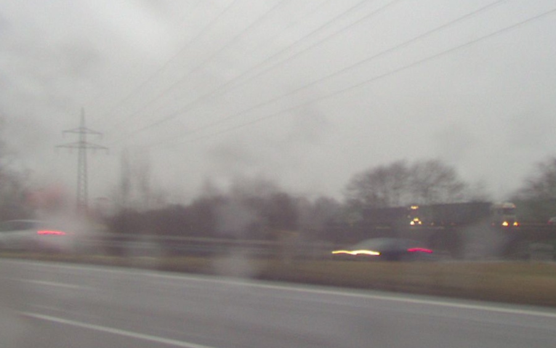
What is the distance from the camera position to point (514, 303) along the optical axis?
912 cm

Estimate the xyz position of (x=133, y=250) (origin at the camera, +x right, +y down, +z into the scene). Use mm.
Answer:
(-7510, 3907, 31707)

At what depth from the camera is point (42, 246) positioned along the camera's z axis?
28580 millimetres

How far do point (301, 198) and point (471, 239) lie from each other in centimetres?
4615

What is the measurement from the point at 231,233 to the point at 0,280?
24228 millimetres

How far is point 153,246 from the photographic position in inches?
1420

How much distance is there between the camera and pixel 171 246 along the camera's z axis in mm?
36109

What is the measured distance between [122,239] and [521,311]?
1014 inches

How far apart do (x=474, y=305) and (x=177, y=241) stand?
24038 mm

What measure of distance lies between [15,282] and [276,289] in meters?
5.79

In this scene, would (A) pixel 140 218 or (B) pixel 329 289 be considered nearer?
(B) pixel 329 289

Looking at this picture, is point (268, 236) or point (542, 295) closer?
point (542, 295)

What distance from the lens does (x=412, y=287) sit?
35.7 feet

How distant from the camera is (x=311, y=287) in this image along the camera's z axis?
37.4 ft

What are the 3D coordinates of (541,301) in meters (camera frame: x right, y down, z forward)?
(3.87, 1.82, 8.99)

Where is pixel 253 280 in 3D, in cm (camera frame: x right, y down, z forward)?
(-49, 210, 1238)

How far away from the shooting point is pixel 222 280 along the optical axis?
12.8m

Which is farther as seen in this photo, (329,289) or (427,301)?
(329,289)

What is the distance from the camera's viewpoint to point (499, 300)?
9.34 metres

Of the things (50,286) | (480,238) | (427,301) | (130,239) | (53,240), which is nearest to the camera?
(427,301)

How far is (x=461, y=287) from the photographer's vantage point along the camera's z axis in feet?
35.2

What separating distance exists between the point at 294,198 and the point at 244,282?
2662 cm

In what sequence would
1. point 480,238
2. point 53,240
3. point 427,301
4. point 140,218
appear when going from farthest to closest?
point 480,238
point 140,218
point 53,240
point 427,301
